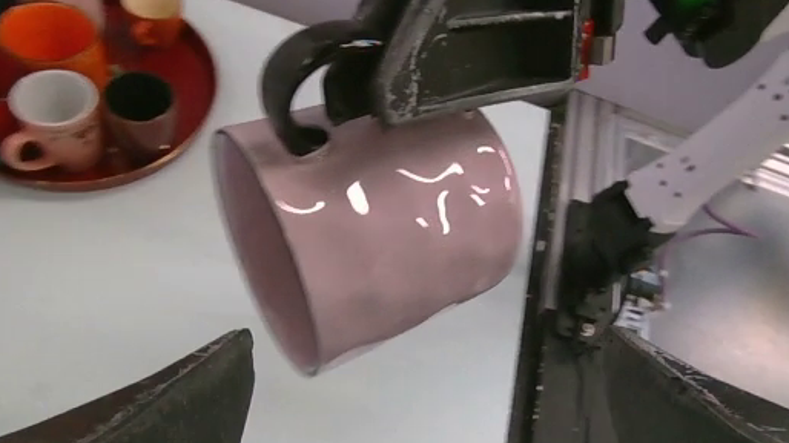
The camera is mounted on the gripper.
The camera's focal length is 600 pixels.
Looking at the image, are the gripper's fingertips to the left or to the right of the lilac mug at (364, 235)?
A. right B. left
A
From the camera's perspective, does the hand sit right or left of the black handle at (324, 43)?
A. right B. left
A
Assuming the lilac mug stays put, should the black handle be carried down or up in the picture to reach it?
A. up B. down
B
